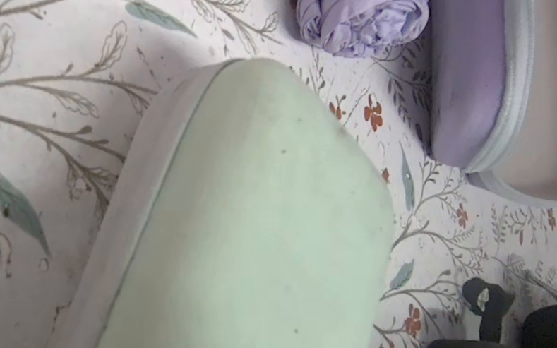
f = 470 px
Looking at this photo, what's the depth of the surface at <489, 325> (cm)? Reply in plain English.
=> The surface at <489, 325> is at a depth of 29.8 cm.
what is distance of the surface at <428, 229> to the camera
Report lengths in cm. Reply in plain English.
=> The distance from the camera to the surface at <428, 229> is 28.8 cm.
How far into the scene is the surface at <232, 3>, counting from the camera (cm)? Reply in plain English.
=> From where the picture was taken, the surface at <232, 3> is about 17.5 cm away.
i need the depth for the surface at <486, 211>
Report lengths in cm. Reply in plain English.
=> The distance from the camera to the surface at <486, 211> is 35.8 cm.
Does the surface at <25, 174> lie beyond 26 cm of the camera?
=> no
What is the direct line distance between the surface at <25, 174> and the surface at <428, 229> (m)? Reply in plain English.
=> Between the surface at <25, 174> and the surface at <428, 229>, the distance is 0.229 m.
